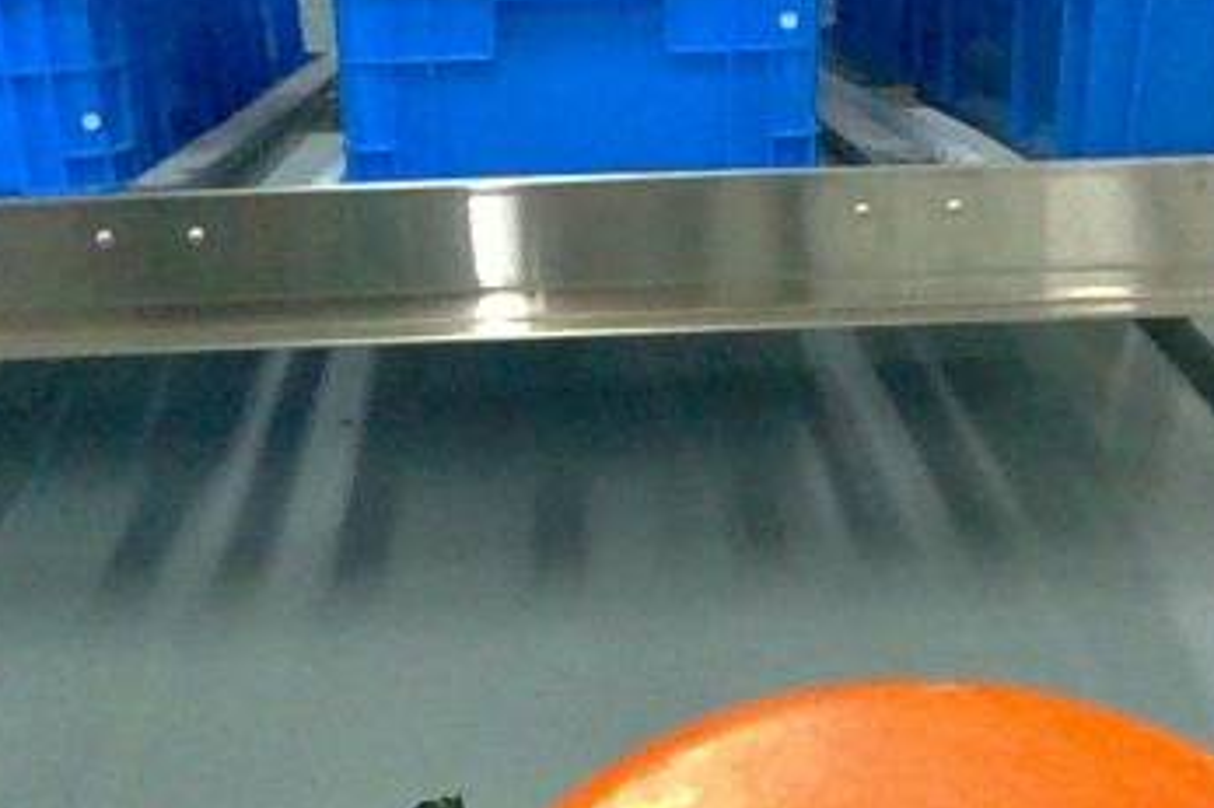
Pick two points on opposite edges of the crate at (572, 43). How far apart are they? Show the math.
Physical size ≈ 29.7 cm
Endpoints: (340, 50), (816, 36)
Size in the image = √((816 − 340)² + (50 − 36)²) = 476 px
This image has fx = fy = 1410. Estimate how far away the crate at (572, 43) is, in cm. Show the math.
Depth = focal length × physical size ÷ size in the image = 1410 × 29.7 ÷ 476 = 88.0 cm
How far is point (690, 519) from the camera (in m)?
1.222
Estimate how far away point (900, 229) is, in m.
0.880
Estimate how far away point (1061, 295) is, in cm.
89.2
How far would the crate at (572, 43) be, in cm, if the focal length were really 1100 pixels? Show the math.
Depth = focal length × physical size ÷ size in the image = 1100 × 29.7 ÷ 476 = 68.6 cm
